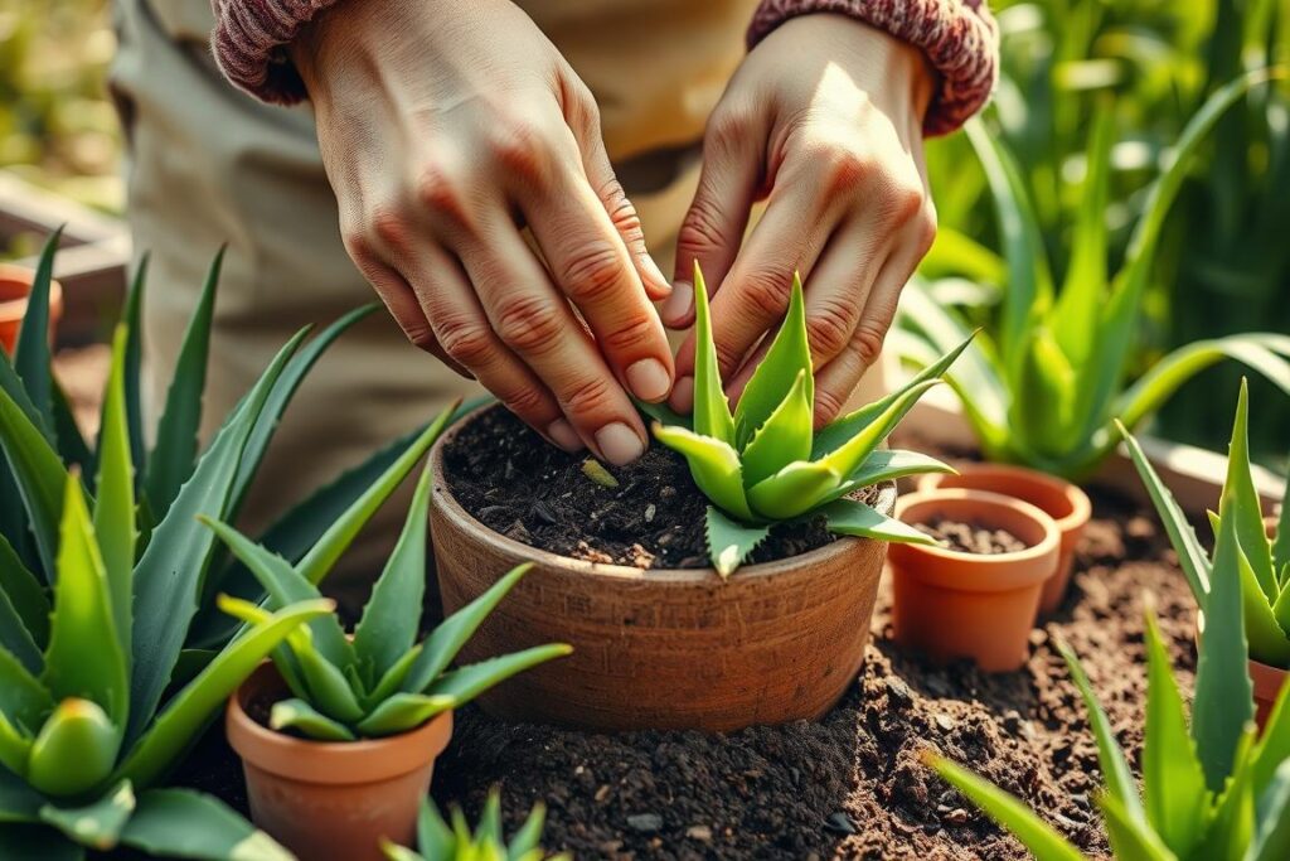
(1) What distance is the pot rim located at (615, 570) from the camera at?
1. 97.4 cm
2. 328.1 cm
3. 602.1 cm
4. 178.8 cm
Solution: 1. 97.4 cm
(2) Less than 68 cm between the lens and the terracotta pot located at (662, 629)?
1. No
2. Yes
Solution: 1. No
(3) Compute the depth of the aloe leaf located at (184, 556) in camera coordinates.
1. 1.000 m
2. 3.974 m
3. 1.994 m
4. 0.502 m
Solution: 1. 1.000 m
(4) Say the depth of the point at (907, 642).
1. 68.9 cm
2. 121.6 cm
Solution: 2. 121.6 cm
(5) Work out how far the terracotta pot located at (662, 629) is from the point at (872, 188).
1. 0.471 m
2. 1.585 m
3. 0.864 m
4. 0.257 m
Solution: 4. 0.257 m
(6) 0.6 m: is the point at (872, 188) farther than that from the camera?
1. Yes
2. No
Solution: 1. Yes
